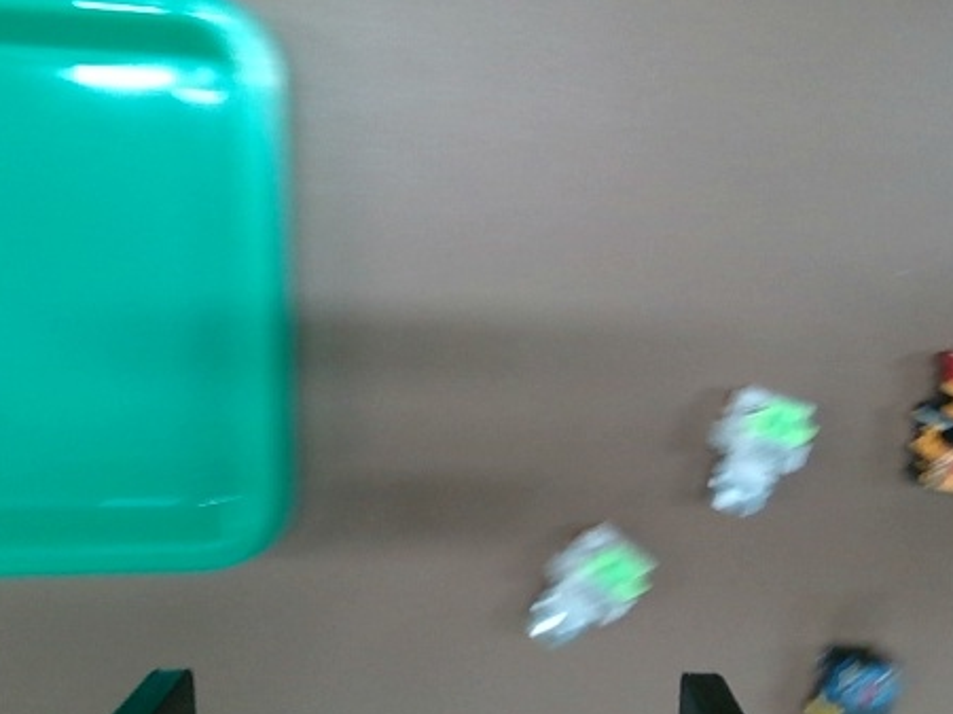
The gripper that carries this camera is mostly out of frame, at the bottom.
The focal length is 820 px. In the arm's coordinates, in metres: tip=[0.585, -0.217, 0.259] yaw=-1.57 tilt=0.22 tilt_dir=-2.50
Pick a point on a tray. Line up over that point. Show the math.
Tray: at (22, 268)
Going straight down, the gripper lands at: (402, 369)
Offset right in the picture ≈ -0.176 m
Offset up in the picture ≈ 0.059 m
Picture right, in the arm's axes = (cos(yaw), sin(yaw)) = (cos(-1.57), sin(-1.57)) = (0.001, -1.000)
Picture up, in the arm's axes = (-sin(yaw), cos(yaw)) = (1.000, 0.001)
Move = offset right · picture right + offset up · picture up = -0.176 · (0.001, -1.000) + 0.059 · (1.000, 0.001) = (0.059, 0.176) m
Goal = tip + move = (0.585, -0.217) + (0.059, 0.176) = (0.644, -0.041) m
Distance to move = √(0.059² + 0.176²) = 0.186 m
Already lined up (within 0.02 m)? 0.186 ≥ 0.02, so no
